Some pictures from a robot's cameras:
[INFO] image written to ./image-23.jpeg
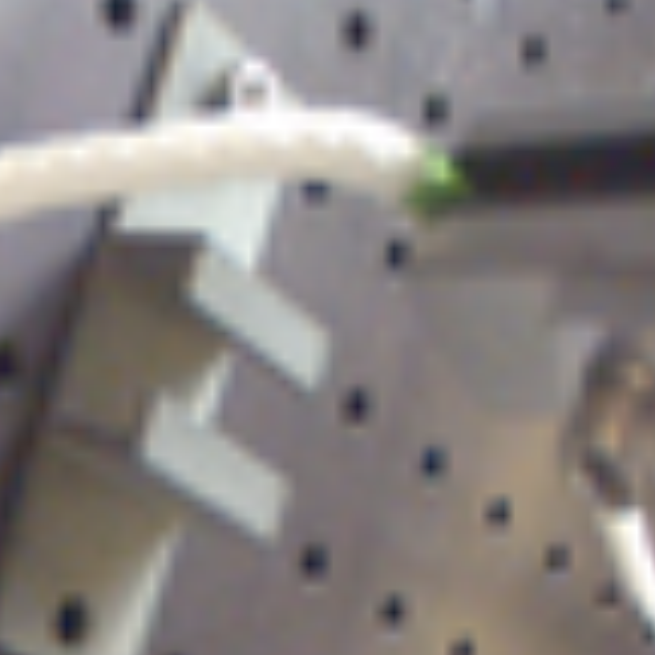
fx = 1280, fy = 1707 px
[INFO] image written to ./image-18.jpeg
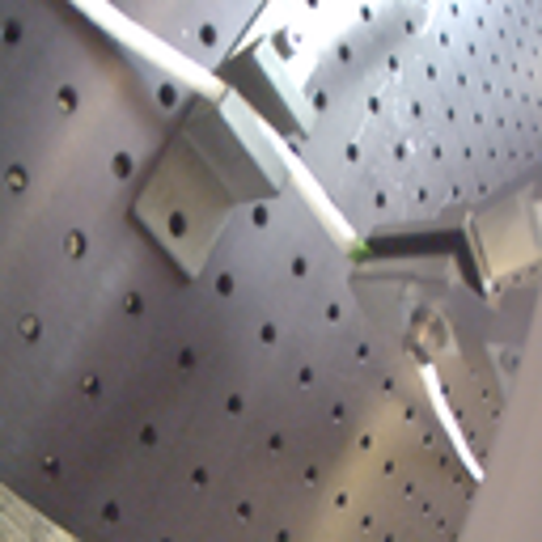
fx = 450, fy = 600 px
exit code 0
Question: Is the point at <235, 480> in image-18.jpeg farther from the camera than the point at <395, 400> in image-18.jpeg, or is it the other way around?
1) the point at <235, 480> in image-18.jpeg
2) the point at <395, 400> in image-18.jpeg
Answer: 2

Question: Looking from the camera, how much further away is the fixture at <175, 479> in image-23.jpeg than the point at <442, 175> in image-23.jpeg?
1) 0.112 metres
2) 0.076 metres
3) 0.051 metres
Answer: 3

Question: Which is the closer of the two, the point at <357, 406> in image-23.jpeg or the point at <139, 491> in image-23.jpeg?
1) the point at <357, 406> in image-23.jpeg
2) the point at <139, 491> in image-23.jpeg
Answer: 2

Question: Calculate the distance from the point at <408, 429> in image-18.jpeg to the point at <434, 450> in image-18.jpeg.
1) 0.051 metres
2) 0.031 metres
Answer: 2

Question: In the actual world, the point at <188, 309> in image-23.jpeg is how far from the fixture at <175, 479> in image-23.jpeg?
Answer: 0.019 metres

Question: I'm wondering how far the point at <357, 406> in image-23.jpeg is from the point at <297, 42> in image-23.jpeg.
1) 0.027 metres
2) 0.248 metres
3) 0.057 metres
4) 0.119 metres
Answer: 3

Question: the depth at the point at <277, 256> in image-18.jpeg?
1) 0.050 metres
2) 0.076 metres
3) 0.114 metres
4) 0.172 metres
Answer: 4

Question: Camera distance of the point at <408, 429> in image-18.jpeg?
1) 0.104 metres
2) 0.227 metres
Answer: 2

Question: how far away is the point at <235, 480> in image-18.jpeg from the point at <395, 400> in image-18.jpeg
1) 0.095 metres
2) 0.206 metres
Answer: 1

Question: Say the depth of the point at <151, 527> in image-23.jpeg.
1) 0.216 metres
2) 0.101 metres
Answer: 1

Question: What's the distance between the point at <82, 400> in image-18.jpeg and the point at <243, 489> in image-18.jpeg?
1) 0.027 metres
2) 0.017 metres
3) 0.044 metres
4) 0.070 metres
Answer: 4

